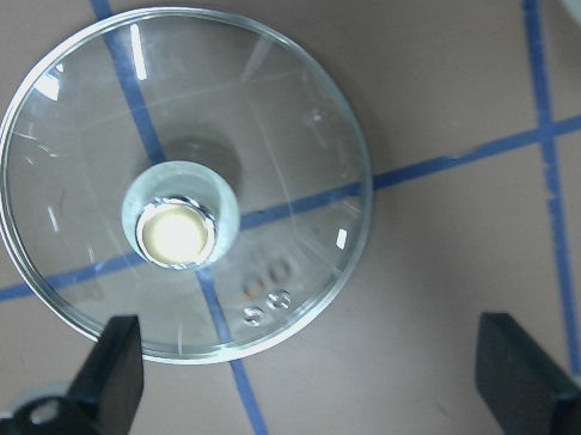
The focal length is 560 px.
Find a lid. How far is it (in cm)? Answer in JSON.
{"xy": [181, 182], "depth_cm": 31.1}
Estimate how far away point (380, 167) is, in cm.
35.7
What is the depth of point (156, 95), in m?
0.336
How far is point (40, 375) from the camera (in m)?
0.398
